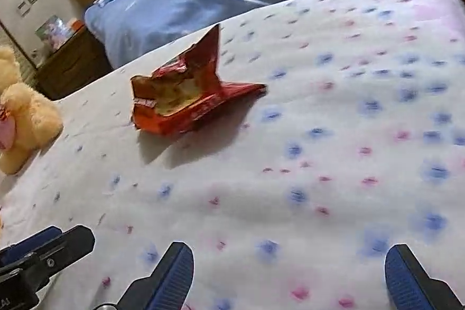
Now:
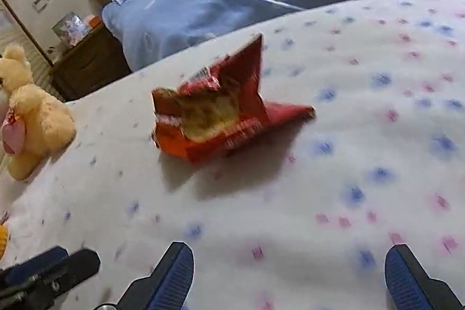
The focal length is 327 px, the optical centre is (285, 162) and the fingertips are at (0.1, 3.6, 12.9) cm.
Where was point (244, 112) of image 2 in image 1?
[206, 90]
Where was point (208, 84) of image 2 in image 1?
[177, 68]
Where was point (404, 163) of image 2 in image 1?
[336, 122]
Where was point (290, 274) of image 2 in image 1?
[241, 216]
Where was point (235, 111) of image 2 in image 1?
[199, 89]
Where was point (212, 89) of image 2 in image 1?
[179, 72]
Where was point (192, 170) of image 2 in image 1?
[165, 144]
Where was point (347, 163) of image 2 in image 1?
[290, 126]
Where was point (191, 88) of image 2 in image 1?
[162, 72]
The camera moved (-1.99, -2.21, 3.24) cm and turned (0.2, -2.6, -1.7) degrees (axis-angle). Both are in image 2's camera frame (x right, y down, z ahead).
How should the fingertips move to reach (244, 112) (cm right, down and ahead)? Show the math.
In image 1: (206, 90)
Lens distortion: too large to triangulate
Depth ≈ 19.3 cm
Right of the camera = (x − centre x) × depth / focal length = (244 − 285) × 19.3 / 327 = -2.4 cm
Down from the camera = (y − centre y) × depth / focal length = (112 − 162) × 19.3 / 327 = -3.0 cm
Offset = (right, down, depth) − fingertips = (-2.4, -3.0, 19.3) − (0.1, 3.6, 12.9) = (-2.5, -6.6, 6.4) cm
Between the fingers? no
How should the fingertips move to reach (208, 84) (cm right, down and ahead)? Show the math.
In image 1: (177, 68)
Lens distortion: too large to triangulate
Depth ≈ 19.9 cm
Right of the camera ≈ -4.8 cm
Down from the camera ≈ -4.9 cm
Offset = (right, down, depth) − fingertips = (-4.8, -4.9, 19.9) − (0.1, 3.6, 12.9) = (-4.9, -8.5, 7.0) cm
Between the fingers? no
